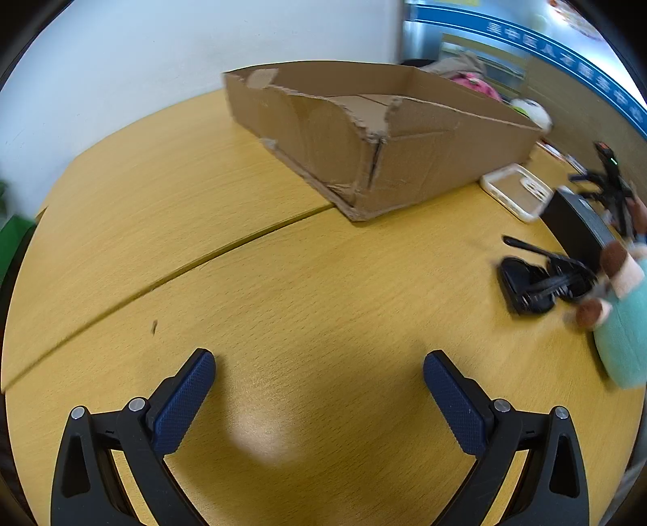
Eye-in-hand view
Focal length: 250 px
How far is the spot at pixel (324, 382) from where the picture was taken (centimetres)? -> 12.1 centimetres from the camera.
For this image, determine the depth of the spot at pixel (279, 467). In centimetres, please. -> 9.3 centimetres or so.
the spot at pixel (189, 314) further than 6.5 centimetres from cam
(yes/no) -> yes
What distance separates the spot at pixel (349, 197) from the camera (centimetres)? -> Roughly 16.4 centimetres.
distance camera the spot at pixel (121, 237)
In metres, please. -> The spot at pixel (121, 237) sits about 0.187 metres away.
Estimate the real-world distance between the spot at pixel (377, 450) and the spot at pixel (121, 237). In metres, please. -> Around 0.273 metres, point to point.
